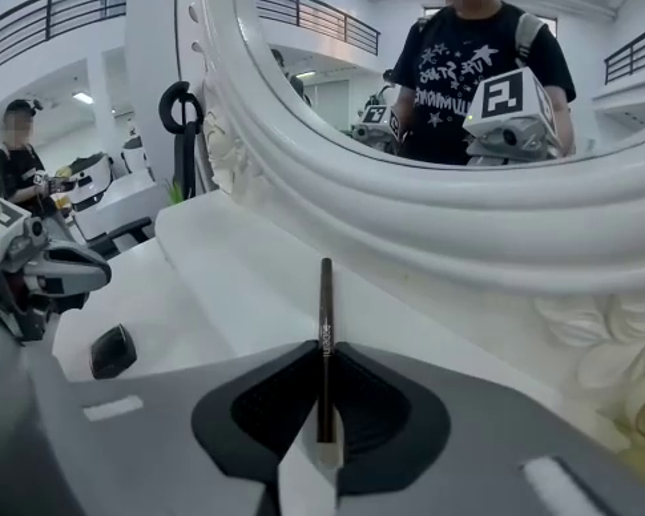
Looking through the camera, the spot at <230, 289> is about 6.6 in away.
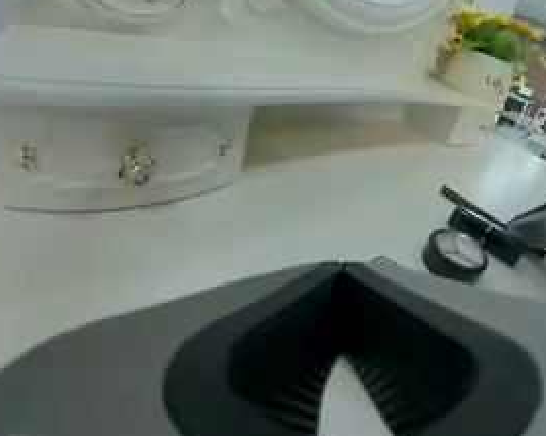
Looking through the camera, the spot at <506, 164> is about 17.8 in away.
